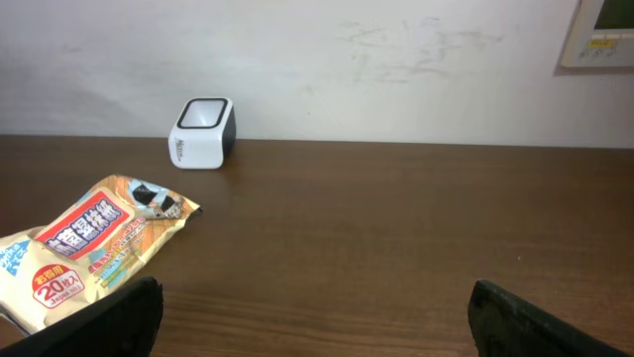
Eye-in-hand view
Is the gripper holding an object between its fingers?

No, the space between the gripper's fingers is empty.

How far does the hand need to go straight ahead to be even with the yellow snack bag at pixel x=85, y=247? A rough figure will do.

7 inches.

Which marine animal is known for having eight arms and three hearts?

The octopus.

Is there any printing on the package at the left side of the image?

Yes, there is.

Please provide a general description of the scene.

A dark brown wooden surface stands against a pale, scuffed wall, with a colorful printed package at the left and a small white and black device near the wall. Part of a light-colored panel with a dark screen is visible on the wall at the upper right. Two black gripper fingers extend into view from the bottom of the image.

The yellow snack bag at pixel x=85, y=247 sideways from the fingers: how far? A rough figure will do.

For the yellow snack bag at pixel x=85, y=247: 9 inches to the left.

